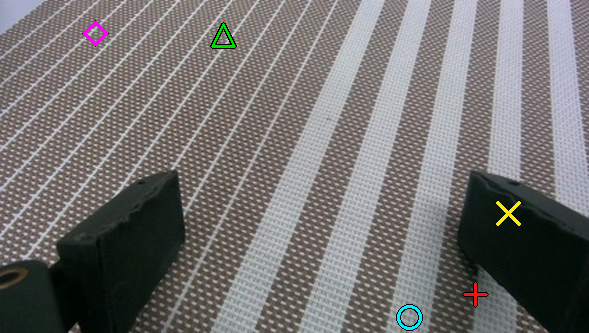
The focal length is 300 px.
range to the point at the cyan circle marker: 84 millimeters
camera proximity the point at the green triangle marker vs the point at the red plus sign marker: The point at the red plus sign marker
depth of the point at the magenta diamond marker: 143 millimeters
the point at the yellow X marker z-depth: 68 millimeters
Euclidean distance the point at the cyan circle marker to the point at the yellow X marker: 39 millimeters
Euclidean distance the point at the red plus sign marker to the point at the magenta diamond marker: 187 millimeters
